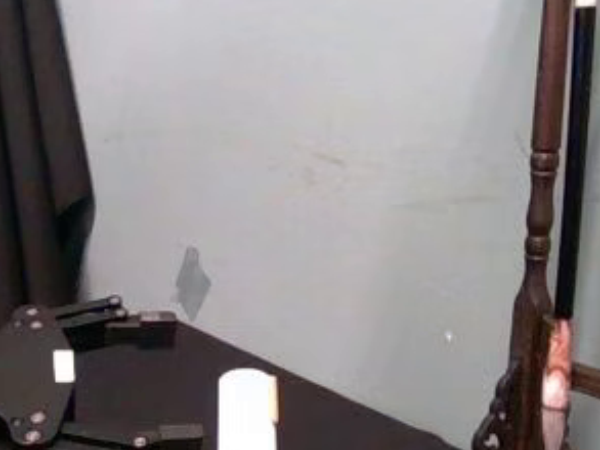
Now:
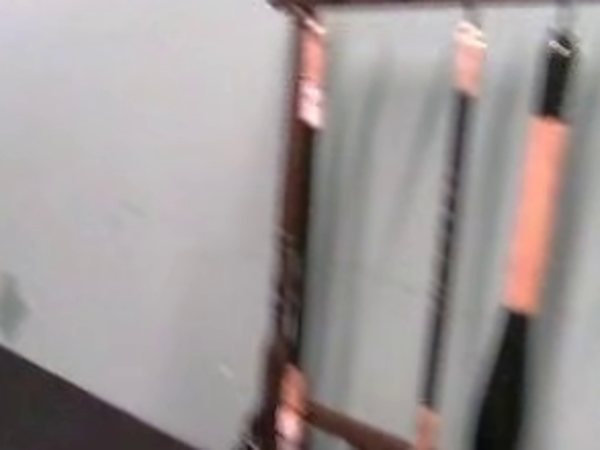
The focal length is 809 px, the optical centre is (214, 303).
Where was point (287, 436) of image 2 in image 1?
[552, 406]
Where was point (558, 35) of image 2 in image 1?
out of view
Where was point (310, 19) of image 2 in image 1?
out of view
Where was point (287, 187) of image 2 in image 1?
[552, 94]
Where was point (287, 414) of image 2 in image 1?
[554, 378]
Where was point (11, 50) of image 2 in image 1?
[187, 3]
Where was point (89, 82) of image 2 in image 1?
[275, 25]
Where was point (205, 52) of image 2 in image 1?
out of view
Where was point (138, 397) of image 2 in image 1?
[340, 371]
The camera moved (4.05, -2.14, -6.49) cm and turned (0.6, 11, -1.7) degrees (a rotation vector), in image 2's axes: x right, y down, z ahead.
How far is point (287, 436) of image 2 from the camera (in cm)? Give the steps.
Same point in image 1: (552, 406)
Lens distortion: small
Corrected for the turn = (552, 406) rotated by (-0.6, -11, 1.7) degrees = (378, 416)
Disparity in x = 378 - 287 = 91 px
Pixels from centre = 378 - 214 = 164 px
Depth = (focal length × move right - pixels from centre × move ahead) / disparity = (809 × 4.05 - 164 × (-6.49)) / 91 = (3276.45 - (-1064.36)) / 91 = 4340.81 / 91 = 47.7 cm
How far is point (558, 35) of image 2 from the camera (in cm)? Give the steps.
Same point in image 1: out of view, so can't triangulate
Estimated depth ≈ 32.3 cm
